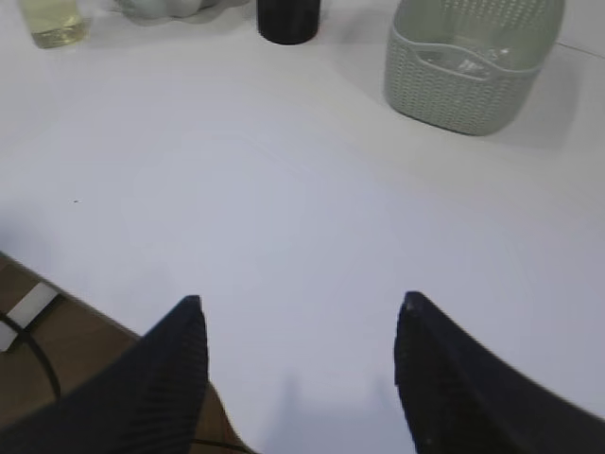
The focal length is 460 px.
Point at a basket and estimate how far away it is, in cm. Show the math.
Location: (472, 90)
Edges: (385, 68), (541, 68)
Size in the image = 541 - 385 = 156 px
Real size ≈ 14.3 cm
Distance = focal length × real size / size in the image = 460 × 14.3 / 156 = 42.2 cm
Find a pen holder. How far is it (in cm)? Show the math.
Location: (288, 23)
Edges: (257, 22), (319, 22)
Size in the image = 319 - 257 = 62 px
Real size ≈ 7.7 cm
Distance = focal length × real size / size in the image = 460 × 7.7 / 62 = 57.1 cm
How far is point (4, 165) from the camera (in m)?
0.44
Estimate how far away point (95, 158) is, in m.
0.45
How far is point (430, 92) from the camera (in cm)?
46.0
